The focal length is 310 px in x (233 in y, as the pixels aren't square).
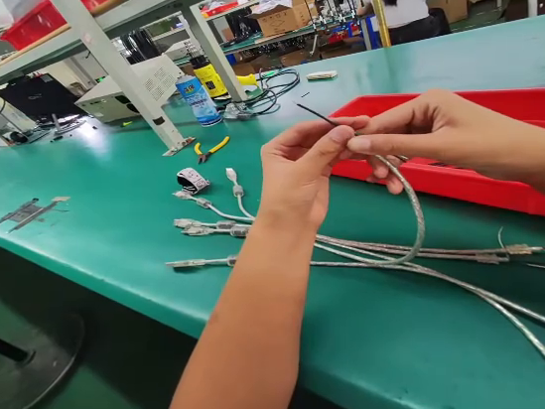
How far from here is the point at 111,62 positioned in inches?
22.71

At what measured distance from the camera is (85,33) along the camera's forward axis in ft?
1.704

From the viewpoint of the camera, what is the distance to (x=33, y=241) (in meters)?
0.606

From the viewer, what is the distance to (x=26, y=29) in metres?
0.646

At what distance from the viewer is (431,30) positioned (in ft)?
7.049

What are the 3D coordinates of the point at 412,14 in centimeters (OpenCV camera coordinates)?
(99.3, -175.4, 190.5)

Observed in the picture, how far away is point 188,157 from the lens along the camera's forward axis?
72.4cm

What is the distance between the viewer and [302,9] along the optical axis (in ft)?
8.686

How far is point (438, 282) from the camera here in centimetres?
30.9

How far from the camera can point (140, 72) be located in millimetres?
1203
